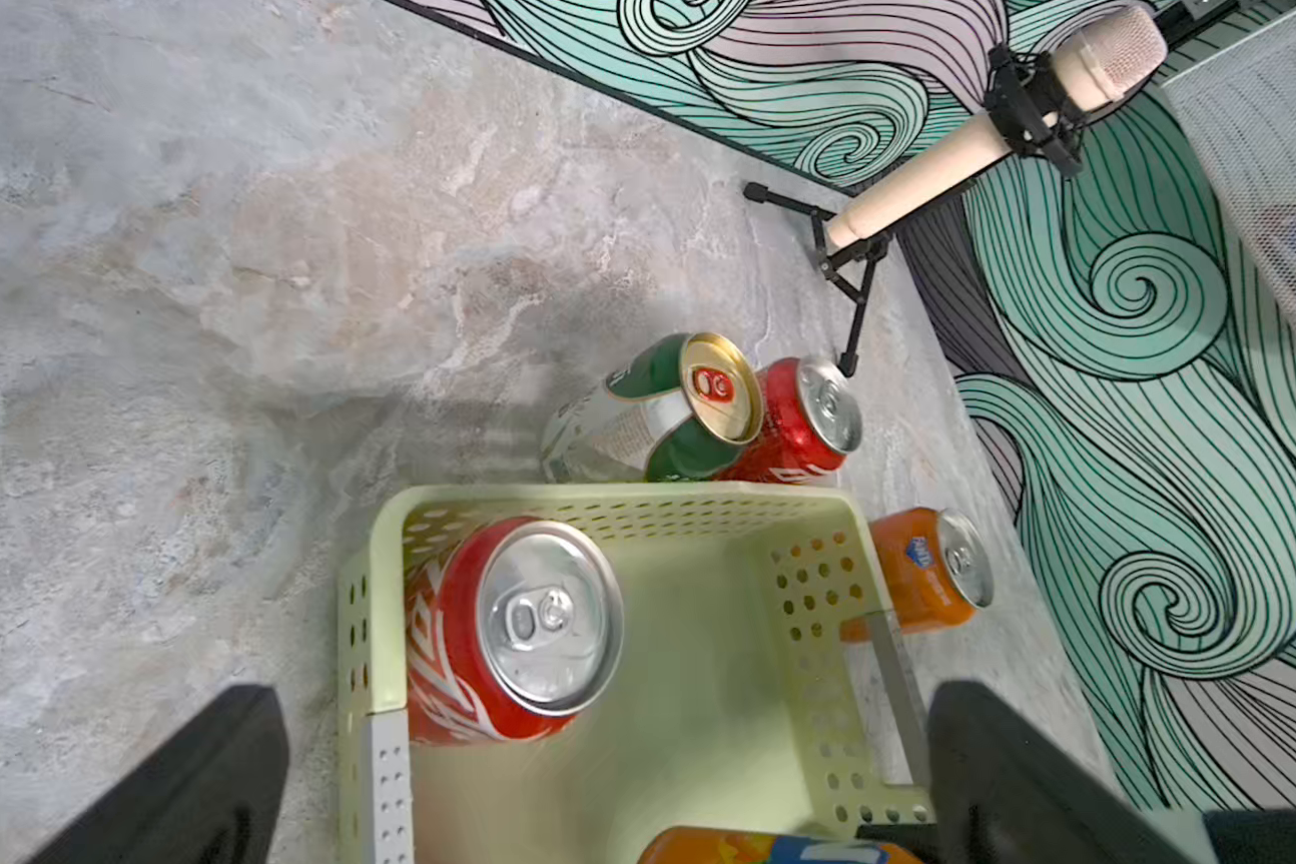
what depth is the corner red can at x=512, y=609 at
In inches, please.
~8.1in
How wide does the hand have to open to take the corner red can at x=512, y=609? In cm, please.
~7.0cm
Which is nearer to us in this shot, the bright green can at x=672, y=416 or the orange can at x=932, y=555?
the bright green can
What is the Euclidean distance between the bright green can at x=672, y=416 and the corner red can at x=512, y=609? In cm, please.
~12.3cm
